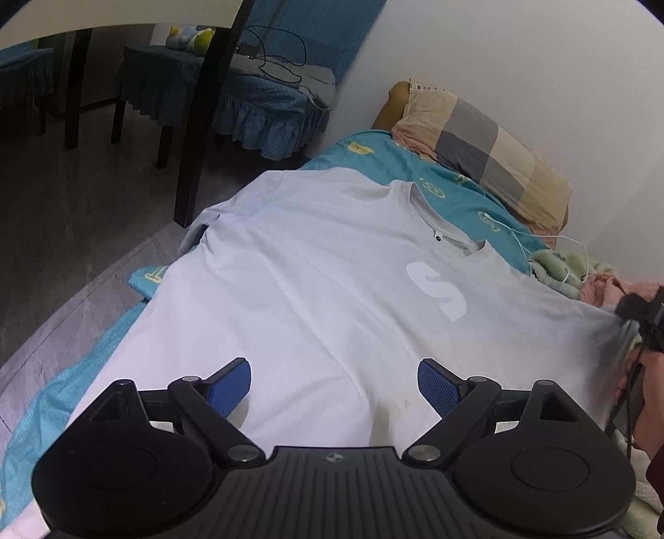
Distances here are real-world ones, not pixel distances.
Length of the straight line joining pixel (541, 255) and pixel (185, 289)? About 82.1 centimeters
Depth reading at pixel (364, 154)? About 64.0 centimeters
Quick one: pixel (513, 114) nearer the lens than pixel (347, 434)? No
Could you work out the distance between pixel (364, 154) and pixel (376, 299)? About 45.8 centimeters
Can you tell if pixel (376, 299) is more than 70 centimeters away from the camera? No
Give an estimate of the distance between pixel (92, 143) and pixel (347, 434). About 141.8 centimeters
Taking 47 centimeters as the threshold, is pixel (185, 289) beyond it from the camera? No
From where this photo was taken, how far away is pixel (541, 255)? About 69.5 centimeters
